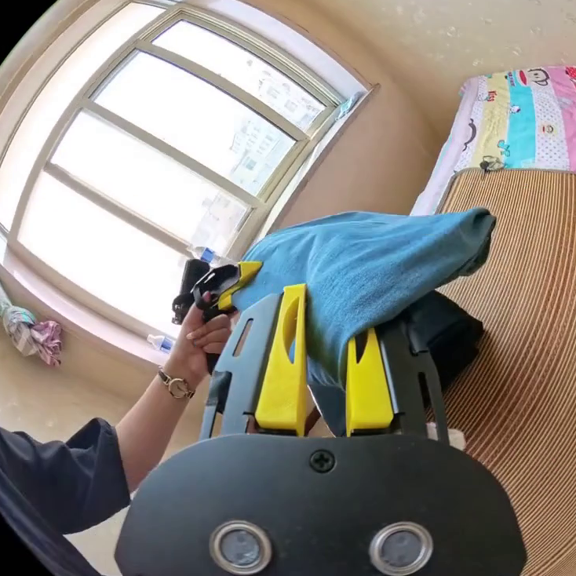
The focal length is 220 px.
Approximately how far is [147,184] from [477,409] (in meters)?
1.471

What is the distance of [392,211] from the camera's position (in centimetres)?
106.7

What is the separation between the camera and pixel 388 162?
3.275ft

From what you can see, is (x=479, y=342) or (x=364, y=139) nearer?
(x=479, y=342)

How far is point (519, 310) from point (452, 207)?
0.371 metres

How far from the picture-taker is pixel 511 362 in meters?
0.254

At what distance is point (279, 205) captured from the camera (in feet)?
3.185

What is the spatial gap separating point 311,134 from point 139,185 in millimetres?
962

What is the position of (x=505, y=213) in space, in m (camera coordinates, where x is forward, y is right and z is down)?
(0.353, 0.528, -0.192)

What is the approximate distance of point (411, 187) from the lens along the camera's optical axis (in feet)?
3.487

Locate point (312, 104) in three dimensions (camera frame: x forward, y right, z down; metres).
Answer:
(1.077, 0.107, -1.115)

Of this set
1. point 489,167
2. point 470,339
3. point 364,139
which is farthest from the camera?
point 364,139

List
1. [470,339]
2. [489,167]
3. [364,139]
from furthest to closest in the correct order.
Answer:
[364,139] → [489,167] → [470,339]

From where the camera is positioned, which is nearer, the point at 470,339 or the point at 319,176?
the point at 470,339

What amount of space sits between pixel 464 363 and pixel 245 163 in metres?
1.238

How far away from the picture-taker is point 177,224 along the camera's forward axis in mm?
1049

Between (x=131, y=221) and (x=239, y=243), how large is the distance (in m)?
0.586

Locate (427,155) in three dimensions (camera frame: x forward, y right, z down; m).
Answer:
(1.042, 0.826, -0.832)

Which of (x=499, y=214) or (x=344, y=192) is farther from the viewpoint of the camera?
(x=344, y=192)

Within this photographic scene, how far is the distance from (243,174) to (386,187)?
29.91 inches

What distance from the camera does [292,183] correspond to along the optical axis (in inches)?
39.28

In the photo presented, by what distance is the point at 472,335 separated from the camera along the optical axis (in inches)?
11.79

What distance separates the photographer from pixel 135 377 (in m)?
0.938
